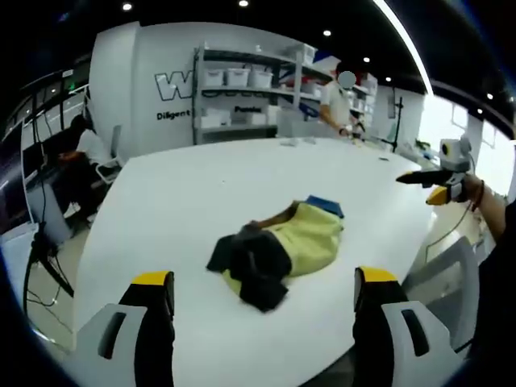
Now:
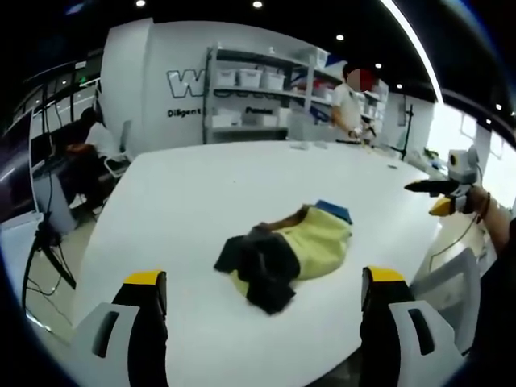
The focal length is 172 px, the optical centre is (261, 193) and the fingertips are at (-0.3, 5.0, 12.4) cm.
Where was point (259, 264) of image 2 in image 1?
[249, 263]
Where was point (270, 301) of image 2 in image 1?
[263, 298]
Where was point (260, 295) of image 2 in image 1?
[252, 293]
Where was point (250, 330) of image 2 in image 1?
[245, 329]
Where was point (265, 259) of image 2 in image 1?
[254, 257]
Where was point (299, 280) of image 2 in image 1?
[291, 277]
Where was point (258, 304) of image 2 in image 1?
[251, 302]
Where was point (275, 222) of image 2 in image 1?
[265, 220]
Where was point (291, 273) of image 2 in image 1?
[282, 270]
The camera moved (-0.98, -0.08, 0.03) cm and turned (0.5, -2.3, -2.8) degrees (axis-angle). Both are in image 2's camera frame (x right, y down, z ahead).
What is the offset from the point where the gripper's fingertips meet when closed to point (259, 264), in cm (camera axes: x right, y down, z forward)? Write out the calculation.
In image 1: (249, 263)
Lens distortion: small
With the camera's turn undone = (249, 263) rotated by (-0.5, 2.3, 2.8) degrees = (252, 264)
Disparity in x = 252 − 259 = -7 px, too small to triangulate
Depth ≈ 23.7 cm
Right of the camera ≈ -0.3 cm
Down from the camera ≈ 10.6 cm
From the fingertips = (right, down, depth) − fingertips = (-0.3, 10.6, 23.7) − (-0.3, 5.0, 12.4) = (0.0, 5.6, 11.3) cm
Between the fingers? no
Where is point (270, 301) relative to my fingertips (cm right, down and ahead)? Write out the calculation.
In image 1: (263, 298)
Lens distortion: too large to triangulate
Depth ≈ 21.4 cm
Right of the camera ≈ 1.3 cm
Down from the camera ≈ 15.7 cm
From the fingertips = (right, down, depth) − fingertips = (1.3, 15.7, 21.4) − (-0.3, 5.0, 12.4) = (1.6, 10.7, 9.0) cm
Between the fingers? no
